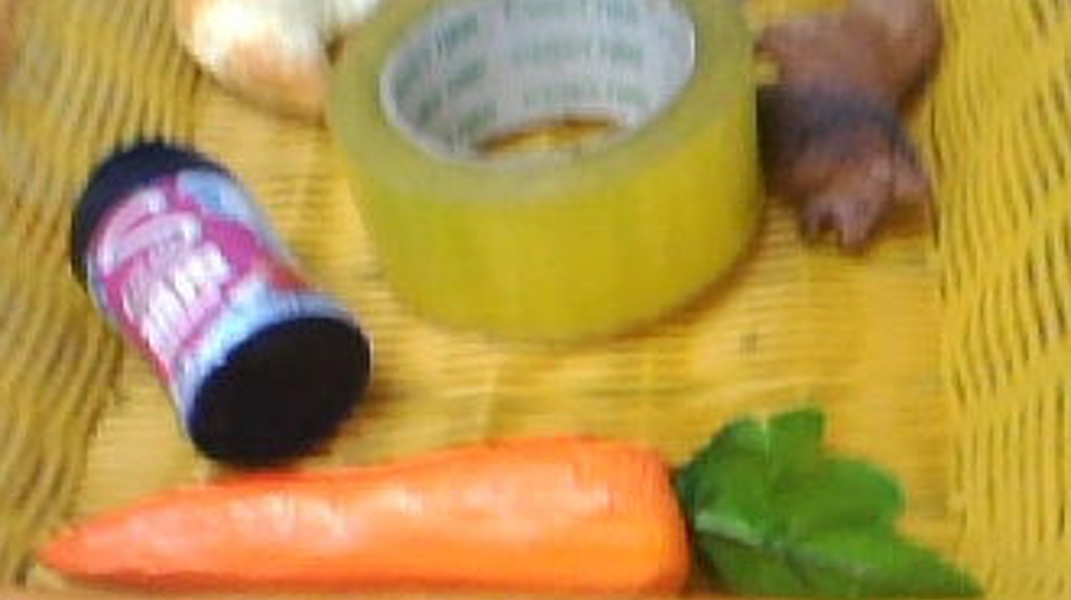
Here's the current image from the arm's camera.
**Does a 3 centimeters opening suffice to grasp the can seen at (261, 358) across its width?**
no

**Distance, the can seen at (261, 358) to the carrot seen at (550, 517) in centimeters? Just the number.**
7.9

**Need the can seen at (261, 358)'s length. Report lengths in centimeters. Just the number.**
8.7

